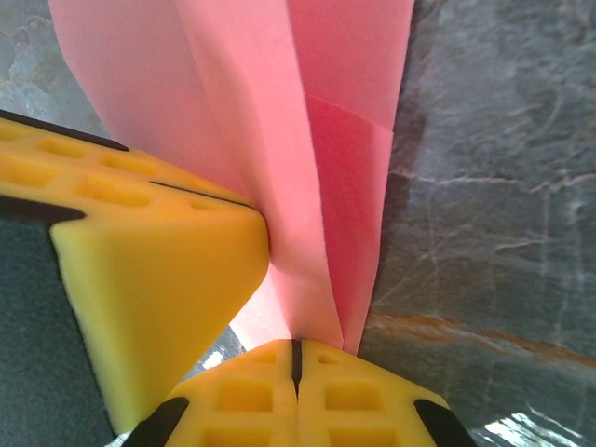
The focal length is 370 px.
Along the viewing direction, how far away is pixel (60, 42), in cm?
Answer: Roughly 10.0 cm.
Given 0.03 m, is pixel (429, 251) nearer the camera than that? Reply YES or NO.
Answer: NO.
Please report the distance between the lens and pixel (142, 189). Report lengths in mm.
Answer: 60 mm from the camera.
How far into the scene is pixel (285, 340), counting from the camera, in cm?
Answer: Looks like 8.9 cm.
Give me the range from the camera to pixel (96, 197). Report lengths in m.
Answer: That's 0.059 m.
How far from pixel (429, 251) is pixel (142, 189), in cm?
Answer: It's about 5.0 cm.
